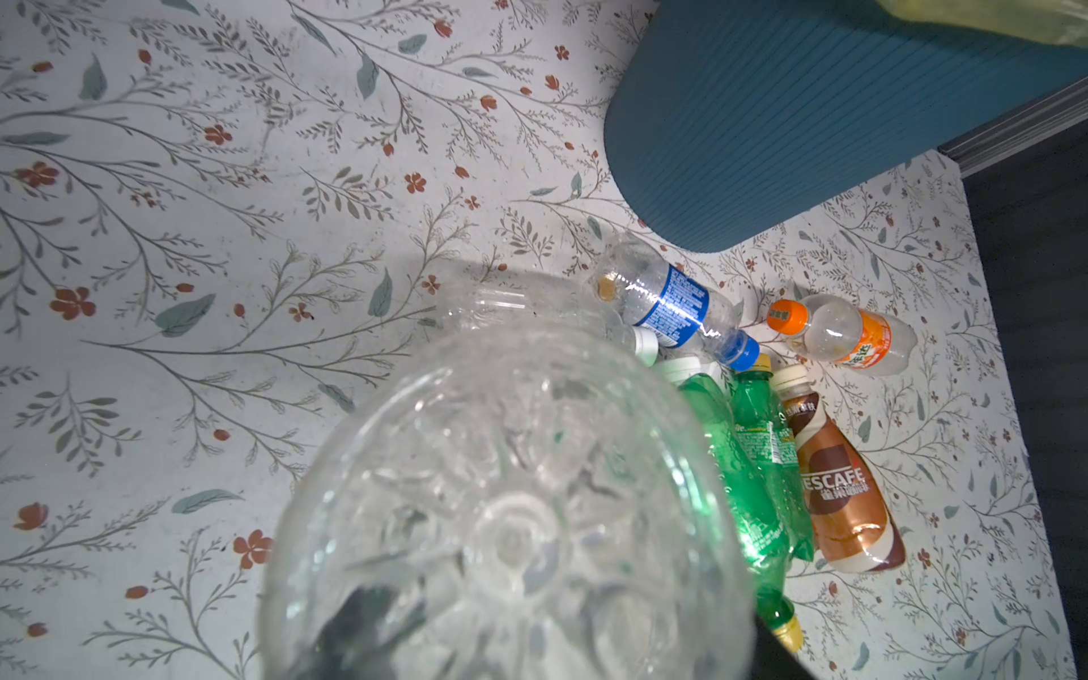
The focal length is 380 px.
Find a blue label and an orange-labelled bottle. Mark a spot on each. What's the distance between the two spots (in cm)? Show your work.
Blue label: at (678, 315), depth ≈ 29.4 cm
Orange-labelled bottle: at (859, 542), depth ≈ 30.5 cm
Offset across the image ≈ 22.5 cm
Depth offset = 30.5 - 29.4 = 1.1 cm
Straight-line distance = √(offset across the image² + depth offset²) = √(22.5² + 1.1²) = 22.5 cm
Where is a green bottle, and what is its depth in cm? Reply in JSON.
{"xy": [765, 433], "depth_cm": 31.1}
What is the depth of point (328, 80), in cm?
29.4
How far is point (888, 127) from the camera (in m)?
0.219
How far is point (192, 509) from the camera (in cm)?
21.2
